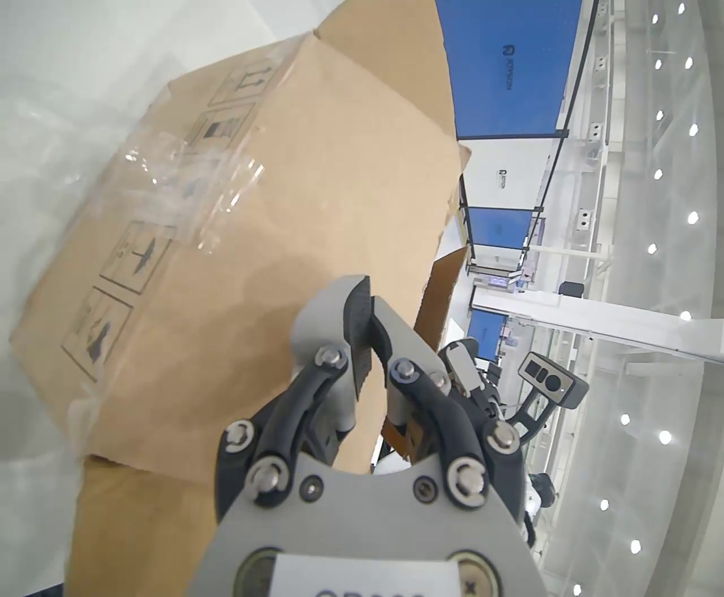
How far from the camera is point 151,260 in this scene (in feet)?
0.380

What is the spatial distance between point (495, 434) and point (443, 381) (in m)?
0.020

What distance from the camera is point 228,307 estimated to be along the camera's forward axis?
0.123 metres

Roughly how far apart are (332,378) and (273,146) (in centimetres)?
11.9

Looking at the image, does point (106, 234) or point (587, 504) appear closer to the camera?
point (106, 234)

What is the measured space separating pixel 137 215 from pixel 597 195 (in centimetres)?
630.5

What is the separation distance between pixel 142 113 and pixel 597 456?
7.401 metres

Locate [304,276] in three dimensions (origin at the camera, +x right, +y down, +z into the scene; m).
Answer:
(-0.035, -0.012, 0.149)

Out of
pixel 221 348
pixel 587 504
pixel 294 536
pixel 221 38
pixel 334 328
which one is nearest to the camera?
pixel 294 536

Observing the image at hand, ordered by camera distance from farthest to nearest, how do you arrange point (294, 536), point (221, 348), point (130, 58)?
point (130, 58) > point (221, 348) > point (294, 536)

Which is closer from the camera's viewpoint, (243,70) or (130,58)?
(243,70)

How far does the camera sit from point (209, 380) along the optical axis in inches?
4.68

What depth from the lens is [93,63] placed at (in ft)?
0.559

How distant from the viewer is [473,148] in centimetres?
294.5

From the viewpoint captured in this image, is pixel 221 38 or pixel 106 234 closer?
pixel 106 234

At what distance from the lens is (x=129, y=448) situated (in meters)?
0.100

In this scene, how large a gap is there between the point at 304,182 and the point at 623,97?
7073 mm

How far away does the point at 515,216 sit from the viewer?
3.812 m

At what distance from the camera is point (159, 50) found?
0.204m

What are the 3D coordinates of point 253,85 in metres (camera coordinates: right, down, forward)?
(-0.064, -0.117, 0.143)

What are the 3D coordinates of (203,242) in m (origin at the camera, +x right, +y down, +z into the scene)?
(-0.072, -0.024, 0.116)

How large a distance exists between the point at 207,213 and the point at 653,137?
686.0 centimetres

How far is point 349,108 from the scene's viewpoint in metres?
0.165
